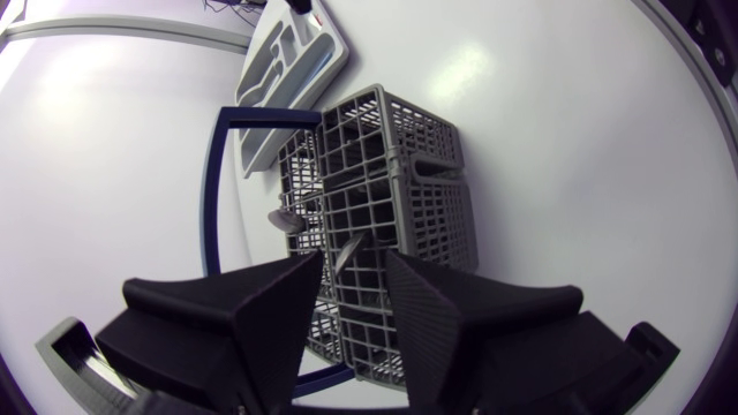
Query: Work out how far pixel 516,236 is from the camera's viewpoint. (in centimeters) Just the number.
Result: 20.3
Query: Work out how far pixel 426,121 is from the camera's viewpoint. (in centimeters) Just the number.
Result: 20.7
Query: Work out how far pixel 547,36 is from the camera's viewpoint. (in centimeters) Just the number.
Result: 16.9
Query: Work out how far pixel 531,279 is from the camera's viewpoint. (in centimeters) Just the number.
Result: 18.9
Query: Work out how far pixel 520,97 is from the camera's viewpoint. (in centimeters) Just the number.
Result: 19.8
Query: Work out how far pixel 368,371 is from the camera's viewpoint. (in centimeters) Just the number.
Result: 17.0
